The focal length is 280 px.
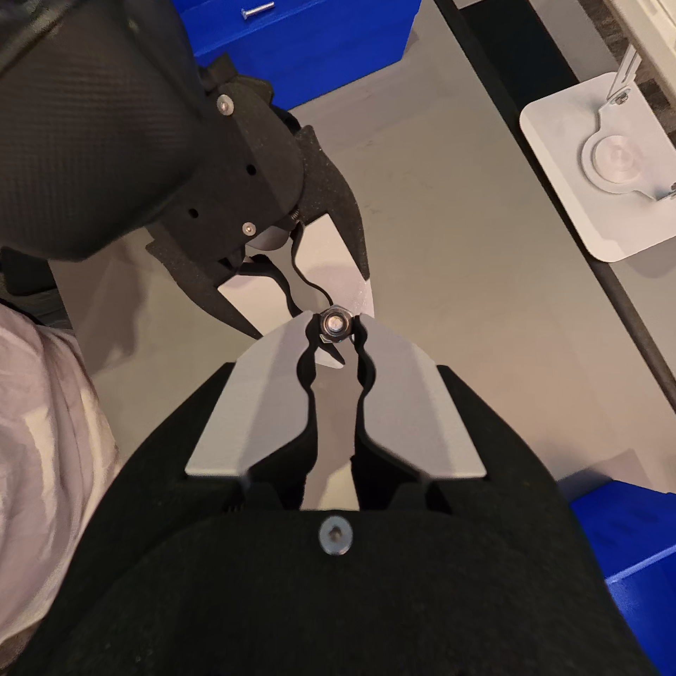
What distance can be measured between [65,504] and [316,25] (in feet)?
1.76

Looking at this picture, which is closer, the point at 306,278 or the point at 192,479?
the point at 192,479

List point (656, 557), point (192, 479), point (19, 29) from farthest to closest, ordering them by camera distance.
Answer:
point (656, 557) > point (192, 479) > point (19, 29)

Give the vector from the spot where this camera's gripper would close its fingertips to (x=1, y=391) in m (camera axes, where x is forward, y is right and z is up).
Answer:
(0.124, -0.316, -0.060)

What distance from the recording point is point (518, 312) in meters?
0.33

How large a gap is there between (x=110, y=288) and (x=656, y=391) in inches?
25.15

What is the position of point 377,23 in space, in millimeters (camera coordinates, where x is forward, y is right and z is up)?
(303, 42, 336)

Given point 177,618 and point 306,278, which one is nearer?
point 177,618

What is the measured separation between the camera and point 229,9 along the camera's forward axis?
367mm

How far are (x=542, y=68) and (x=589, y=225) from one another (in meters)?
0.22

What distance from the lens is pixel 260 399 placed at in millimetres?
80

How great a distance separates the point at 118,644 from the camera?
38 mm

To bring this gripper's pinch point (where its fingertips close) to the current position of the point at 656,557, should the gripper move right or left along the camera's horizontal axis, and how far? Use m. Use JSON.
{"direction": "right", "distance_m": 0.234}

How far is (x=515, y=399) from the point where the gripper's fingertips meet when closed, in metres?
0.28

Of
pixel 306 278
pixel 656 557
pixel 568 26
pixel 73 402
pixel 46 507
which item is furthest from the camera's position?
pixel 568 26

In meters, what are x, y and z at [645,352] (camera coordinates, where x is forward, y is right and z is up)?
(0.331, 0.360, -0.017)

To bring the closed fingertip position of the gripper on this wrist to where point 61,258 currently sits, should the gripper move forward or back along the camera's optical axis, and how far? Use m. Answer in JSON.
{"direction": "back", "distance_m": 0.090}

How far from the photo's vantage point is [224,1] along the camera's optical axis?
36.8 cm

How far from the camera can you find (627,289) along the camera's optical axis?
13.37 inches

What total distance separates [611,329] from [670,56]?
0.24 meters

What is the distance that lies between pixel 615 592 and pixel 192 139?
0.51 metres

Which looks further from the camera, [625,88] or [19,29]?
[625,88]

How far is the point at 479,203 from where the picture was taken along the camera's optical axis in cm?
34.8

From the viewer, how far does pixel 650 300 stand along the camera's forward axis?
33.9 cm

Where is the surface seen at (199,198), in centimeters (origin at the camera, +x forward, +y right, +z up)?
(11.7, -5.7, 5.7)

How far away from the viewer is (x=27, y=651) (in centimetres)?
4.0

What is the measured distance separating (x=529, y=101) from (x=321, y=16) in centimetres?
28.0
